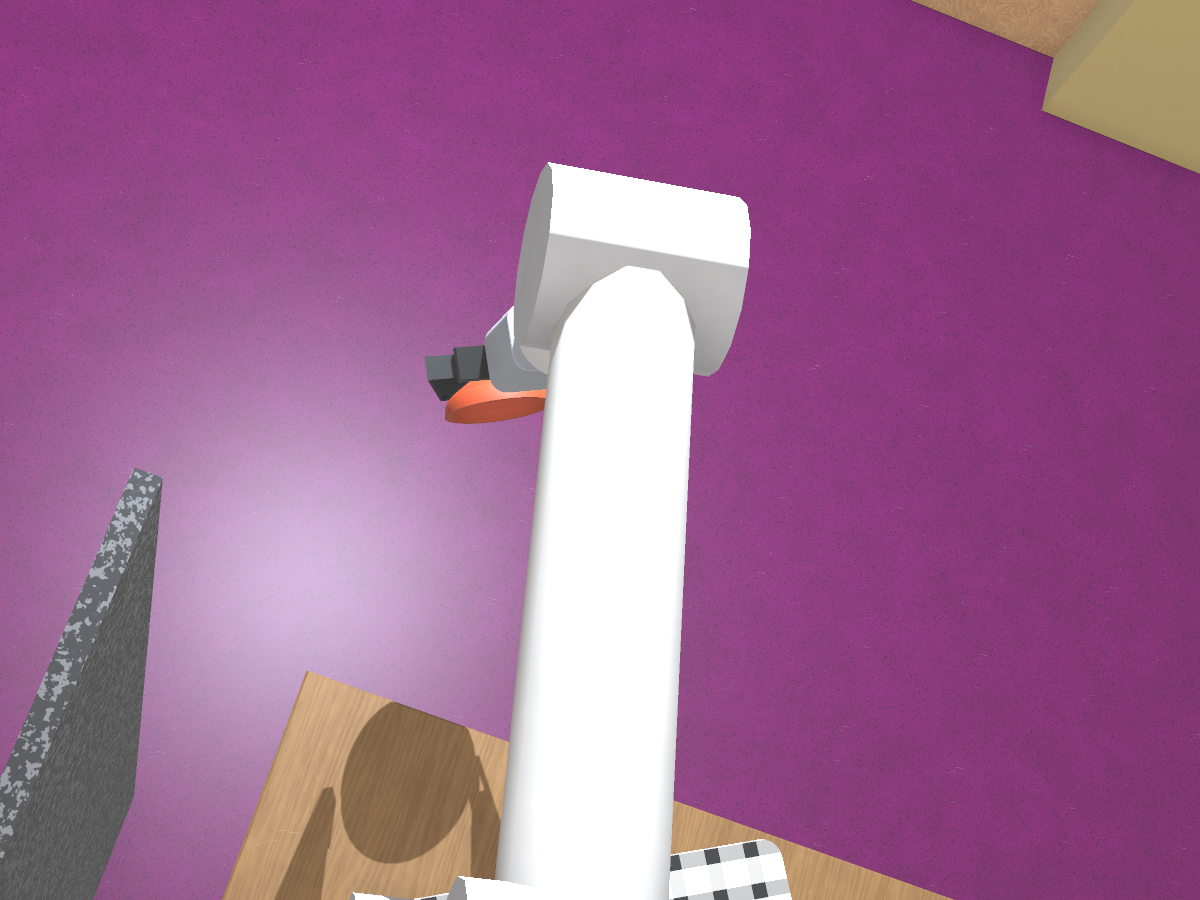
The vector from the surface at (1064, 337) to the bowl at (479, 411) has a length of one hundred fifty-four centimetres.
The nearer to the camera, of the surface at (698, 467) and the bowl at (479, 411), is the bowl at (479, 411).
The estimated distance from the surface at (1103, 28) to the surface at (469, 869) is one hundred seventy-four centimetres.
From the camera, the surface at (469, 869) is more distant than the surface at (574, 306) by forty-three centimetres.
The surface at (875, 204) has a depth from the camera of two hundred eighty-three centimetres.
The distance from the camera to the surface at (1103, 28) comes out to two hundred seventy-nine centimetres.
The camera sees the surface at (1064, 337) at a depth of two hundred eighty-two centimetres.
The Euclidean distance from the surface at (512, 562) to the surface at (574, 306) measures one hundred forty-one centimetres.
